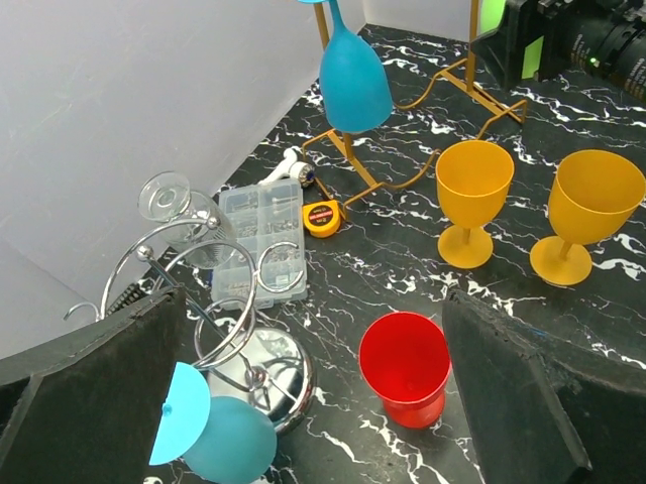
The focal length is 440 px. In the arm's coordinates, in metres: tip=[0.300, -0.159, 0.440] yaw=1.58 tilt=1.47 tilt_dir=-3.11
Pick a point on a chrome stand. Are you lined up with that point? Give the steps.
Chrome stand: at (265, 377)
Spot straight below the gripper: (388, 465)
Offset right in the image ~ -0.146 m
Offset up in the image ~ 0.104 m
Image right, in the arm's axes = (cos(yaw), sin(yaw)) = (cos(1.58), sin(1.58)) = (-0.009, 1.000)
Image up, in the arm's axes = (-sin(yaw), cos(yaw)) = (-1.000, -0.009)
Move = offset right * image right + offset up * image up = -0.146 * (-0.009, 1.000) + 0.104 * (-1.000, -0.009) = (-0.103, -0.147) m
New position = tip + move = (0.300, -0.159) + (-0.103, -0.147) = (0.197, -0.306) m
Length of the move = sqrt((-0.103)**2 + (-0.147)**2) = 0.179 m
Lined up (within 0.02 m)? 0.179 >= 0.02, so no
